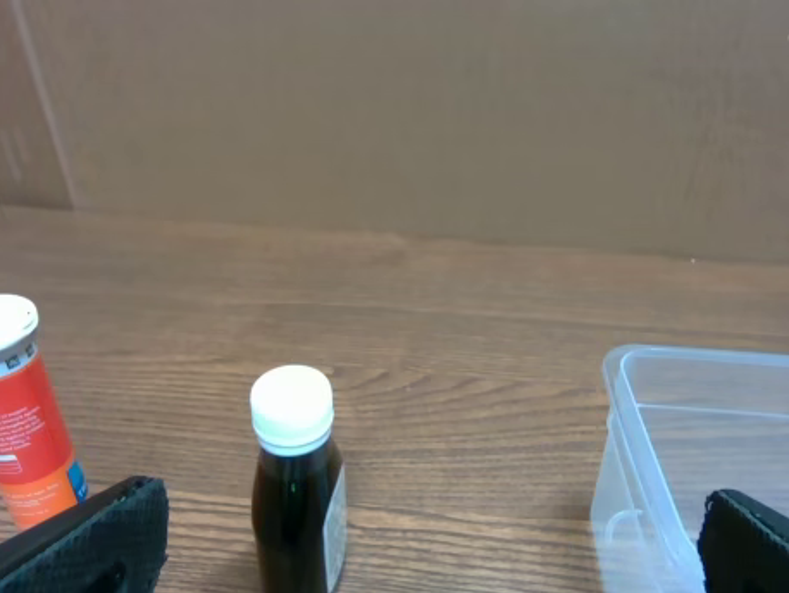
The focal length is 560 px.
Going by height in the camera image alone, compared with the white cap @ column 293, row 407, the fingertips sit lower.
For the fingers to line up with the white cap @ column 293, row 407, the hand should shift 49 mm left.
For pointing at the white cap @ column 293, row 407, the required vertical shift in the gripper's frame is down.
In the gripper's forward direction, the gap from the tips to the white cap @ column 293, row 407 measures 94 mm.
